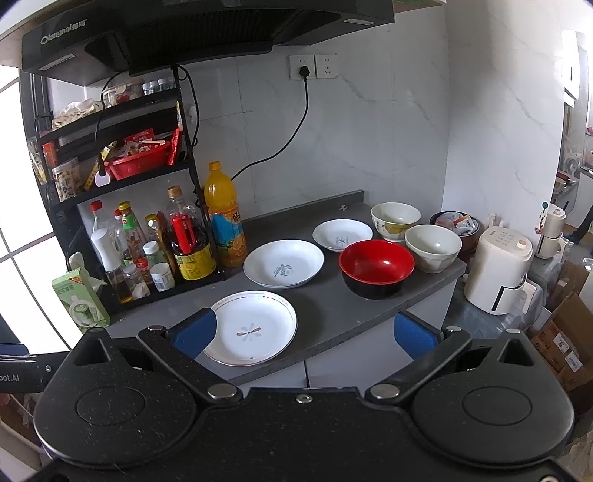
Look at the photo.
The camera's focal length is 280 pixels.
grey counter (x, y): (333, 315)
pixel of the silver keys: not in frame
depth at the small white plate seen at (341, 234): 0.808 meters
the deeper white plate seen at (283, 263) distance from viewpoint: 0.721 meters
white appliance (x, y): (498, 270)
